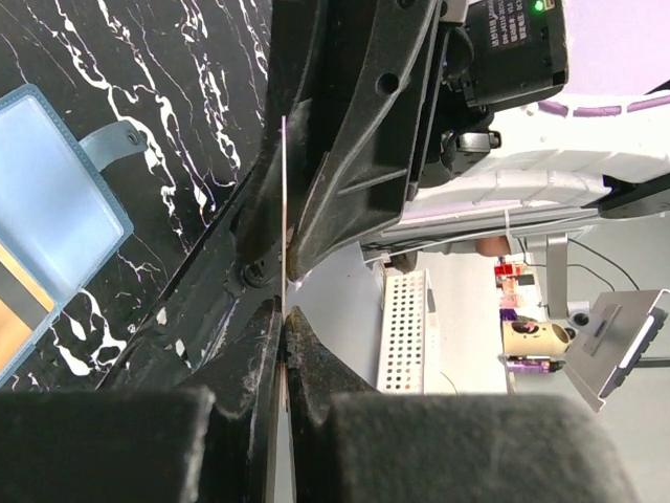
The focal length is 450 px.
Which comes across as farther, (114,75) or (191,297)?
(191,297)

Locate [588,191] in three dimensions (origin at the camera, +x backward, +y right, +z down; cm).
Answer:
(-43.8, 23.1, -5.5)

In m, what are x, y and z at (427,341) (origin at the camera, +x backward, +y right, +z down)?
(-0.851, 0.168, 0.165)

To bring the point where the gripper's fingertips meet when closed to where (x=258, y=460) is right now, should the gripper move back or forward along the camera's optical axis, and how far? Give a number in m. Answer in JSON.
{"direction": "back", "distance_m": 0.094}

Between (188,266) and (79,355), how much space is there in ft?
0.403

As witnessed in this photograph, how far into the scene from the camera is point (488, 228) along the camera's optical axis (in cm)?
78.0

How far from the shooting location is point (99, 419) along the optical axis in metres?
0.030

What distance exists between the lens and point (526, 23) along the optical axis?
240 millimetres

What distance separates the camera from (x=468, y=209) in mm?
774

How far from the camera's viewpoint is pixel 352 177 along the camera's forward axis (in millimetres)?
183

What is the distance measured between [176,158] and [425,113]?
0.220 meters

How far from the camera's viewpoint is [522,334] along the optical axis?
9.893ft

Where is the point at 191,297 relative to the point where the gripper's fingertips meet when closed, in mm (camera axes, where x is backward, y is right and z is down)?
(-205, -97, 17)

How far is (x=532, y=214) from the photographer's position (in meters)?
0.750

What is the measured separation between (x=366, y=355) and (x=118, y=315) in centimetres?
55.5

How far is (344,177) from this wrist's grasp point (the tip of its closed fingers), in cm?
5.8

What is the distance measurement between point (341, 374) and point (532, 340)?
319.0 centimetres

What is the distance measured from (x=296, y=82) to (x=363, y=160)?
1.64 inches

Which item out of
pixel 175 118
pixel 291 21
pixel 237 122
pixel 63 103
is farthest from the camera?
pixel 237 122

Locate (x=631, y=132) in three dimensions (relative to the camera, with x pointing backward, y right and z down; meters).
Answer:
(-0.375, 0.230, -0.092)

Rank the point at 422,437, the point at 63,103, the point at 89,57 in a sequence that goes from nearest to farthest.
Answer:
the point at 422,437, the point at 63,103, the point at 89,57

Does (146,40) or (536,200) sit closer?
(146,40)

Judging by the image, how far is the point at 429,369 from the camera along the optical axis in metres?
0.813

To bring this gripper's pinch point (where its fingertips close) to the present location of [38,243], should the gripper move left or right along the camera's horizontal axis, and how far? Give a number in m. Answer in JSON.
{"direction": "left", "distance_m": 0.137}

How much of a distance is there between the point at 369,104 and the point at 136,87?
0.743ft

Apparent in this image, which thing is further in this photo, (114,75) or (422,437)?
(114,75)

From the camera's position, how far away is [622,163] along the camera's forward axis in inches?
15.43
